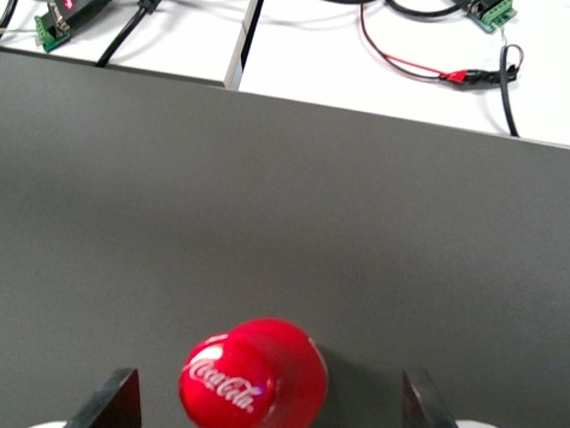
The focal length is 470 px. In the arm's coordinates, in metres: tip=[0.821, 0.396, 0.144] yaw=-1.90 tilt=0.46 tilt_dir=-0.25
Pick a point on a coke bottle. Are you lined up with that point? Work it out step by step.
Coke bottle: at (254, 381)
Going straight down, the gripper lands at: (265, 378)
Offset right in the image ≈ -0.001 m
Offset up in the image ≈ -0.001 m
Image right, in the arm's axes = (cos(yaw), sin(yaw)) = (cos(-1.90), sin(-1.90)) = (-0.323, -0.946)
Image up, in the arm's axes = (-sin(yaw), cos(yaw)) = (0.946, -0.323)
Move = offset right × image right + offset up × image up = -0.001 × (-0.323, -0.946) + (-0.001) × (0.946, -0.323) = (-0.001, 0.001) m
Target = tip + move = (0.821, 0.396) + (-0.001, 0.001) = (0.820, 0.397) m
Distance to move = √((-0.001)² + 0.001²) = 0.001 m
Lined up (within 0.02 m)? 0.001 < 0.02, so yes
